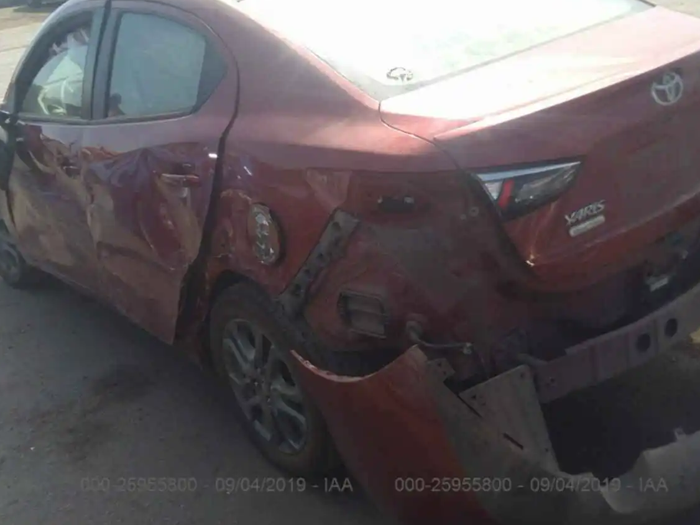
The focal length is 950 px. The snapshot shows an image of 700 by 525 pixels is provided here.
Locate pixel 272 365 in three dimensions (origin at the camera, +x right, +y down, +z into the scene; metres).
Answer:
(-0.27, 0.37, 3.41)

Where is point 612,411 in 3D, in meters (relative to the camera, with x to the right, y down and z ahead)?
(0.99, 0.56, 3.58)

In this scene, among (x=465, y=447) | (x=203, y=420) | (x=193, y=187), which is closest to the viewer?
(x=465, y=447)

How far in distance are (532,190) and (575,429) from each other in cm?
126

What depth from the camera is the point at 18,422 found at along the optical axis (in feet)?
14.4

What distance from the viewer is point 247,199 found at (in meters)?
3.13

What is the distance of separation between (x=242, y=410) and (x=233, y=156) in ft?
3.49

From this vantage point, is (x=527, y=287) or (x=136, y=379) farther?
(x=136, y=379)

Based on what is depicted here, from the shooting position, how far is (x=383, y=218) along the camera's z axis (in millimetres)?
2658

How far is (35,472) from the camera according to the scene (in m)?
3.98

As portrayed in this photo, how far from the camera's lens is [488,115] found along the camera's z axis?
2.65 metres

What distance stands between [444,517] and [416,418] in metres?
0.32

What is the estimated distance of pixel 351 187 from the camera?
2.71 meters

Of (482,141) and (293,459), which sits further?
(293,459)

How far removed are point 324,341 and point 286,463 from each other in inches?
29.8

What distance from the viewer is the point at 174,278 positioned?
144 inches

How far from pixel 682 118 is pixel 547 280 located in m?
0.74

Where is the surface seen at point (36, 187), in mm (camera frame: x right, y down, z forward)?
(-1537, -366, 4734)

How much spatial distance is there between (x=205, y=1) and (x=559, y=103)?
150cm

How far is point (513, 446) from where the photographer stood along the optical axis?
2.42 meters

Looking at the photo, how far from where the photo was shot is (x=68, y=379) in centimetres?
470

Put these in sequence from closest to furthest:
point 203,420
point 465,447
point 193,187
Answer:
point 465,447
point 193,187
point 203,420

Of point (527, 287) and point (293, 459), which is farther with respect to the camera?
point (293, 459)
